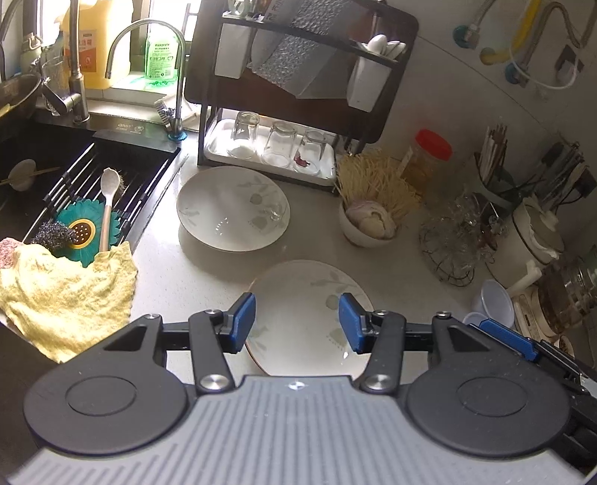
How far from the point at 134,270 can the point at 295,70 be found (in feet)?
1.27

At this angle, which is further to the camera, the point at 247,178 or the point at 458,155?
the point at 458,155

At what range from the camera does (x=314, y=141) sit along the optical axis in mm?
551

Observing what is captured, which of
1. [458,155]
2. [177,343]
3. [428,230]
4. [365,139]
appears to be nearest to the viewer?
[177,343]

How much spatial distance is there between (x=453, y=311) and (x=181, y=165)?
0.62 meters

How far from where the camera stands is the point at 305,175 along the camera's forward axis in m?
0.55

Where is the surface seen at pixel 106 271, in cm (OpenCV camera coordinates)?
(-28.7, 5.6, 34.4)

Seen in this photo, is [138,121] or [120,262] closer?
[120,262]

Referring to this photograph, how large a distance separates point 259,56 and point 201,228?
0.29 meters

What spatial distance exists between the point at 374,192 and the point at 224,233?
0.855ft

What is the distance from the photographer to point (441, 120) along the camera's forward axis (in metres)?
0.56

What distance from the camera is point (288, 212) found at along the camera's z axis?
46.6cm

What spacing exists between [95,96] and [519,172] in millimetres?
1235

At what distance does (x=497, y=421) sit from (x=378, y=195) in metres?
0.46

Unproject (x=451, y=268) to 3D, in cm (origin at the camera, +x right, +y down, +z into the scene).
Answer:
(31.0, 7.0, 51.1)

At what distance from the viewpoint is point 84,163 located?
48.0cm

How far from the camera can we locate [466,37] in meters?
0.39

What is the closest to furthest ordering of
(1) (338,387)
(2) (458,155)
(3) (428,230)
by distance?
1. (1) (338,387)
2. (3) (428,230)
3. (2) (458,155)

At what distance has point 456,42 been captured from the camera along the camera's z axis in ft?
1.36

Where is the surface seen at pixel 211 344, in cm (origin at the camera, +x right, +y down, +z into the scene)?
(-2.7, 3.3, 7.8)

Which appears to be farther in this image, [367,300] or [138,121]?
[138,121]

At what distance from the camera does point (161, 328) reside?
8.7 centimetres

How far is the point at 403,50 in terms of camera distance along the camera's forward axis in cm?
36.1
